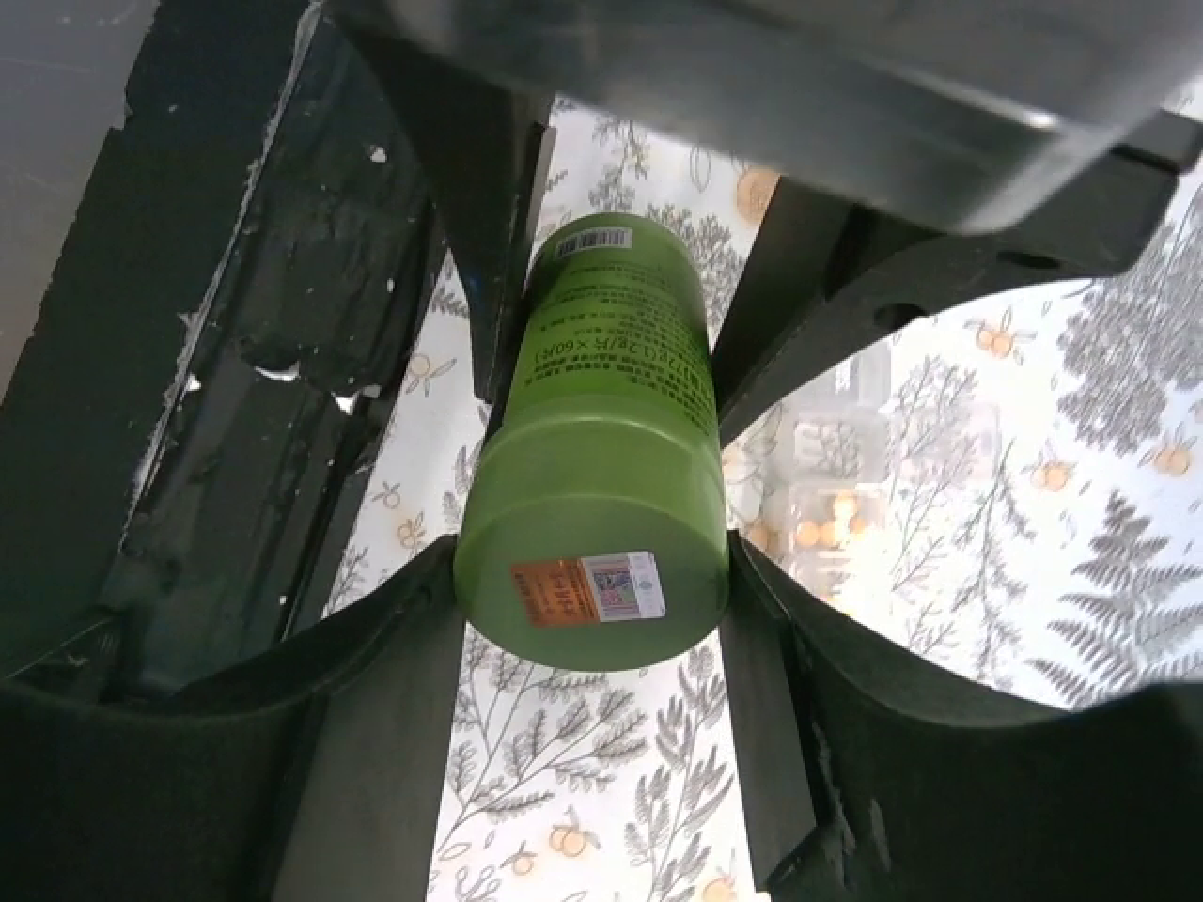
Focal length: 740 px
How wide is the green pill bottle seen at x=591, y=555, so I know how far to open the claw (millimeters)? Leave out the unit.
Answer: 43
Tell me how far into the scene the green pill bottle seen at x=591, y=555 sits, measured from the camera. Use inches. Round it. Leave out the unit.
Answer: 5
